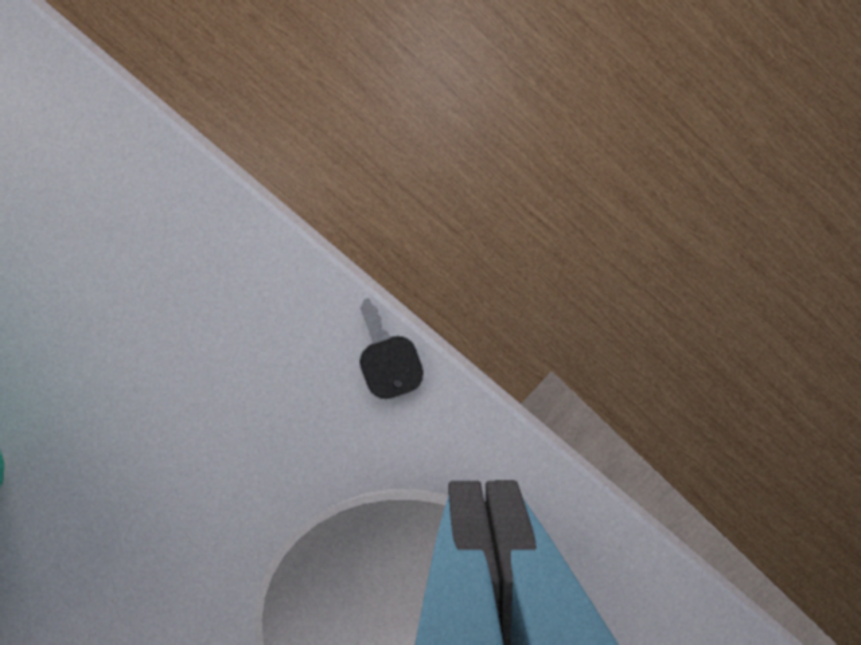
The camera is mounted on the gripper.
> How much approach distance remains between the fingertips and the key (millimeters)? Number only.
93
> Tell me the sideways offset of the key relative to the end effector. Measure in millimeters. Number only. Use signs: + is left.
30
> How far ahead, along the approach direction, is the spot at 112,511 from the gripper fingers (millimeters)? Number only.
91
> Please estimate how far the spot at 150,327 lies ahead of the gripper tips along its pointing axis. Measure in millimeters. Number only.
99
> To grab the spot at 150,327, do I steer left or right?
left
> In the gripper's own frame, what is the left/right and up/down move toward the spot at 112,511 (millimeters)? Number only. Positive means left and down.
[160, 71]
